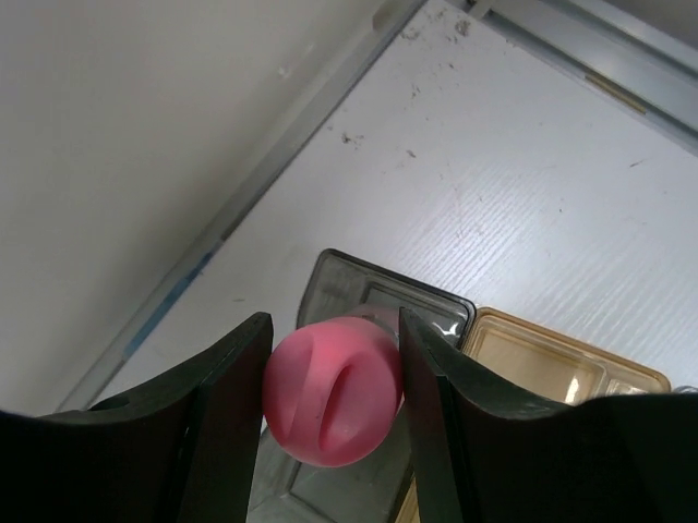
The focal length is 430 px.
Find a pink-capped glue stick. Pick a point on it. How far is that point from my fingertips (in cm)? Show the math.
Where the fingertips would meet: pixel (336, 320), depth ~ 14.9 cm
Pink-capped glue stick: pixel (333, 376), depth ~ 11.8 cm
Forward = object depth - fingertip depth = 11.8 - 14.9 = -3.1 cm
Right of the fingertips ~ 0.0 cm
Down from the fingertips ~ 1.1 cm
Straight-line distance = sqrt(forward**2 + right**2 + down**2) = sqrt((-3.1)**2 + 0.0**2 + 1.1**2) = 3.3 cm
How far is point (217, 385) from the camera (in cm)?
8.6
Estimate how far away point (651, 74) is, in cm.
25.0
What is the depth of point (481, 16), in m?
0.28
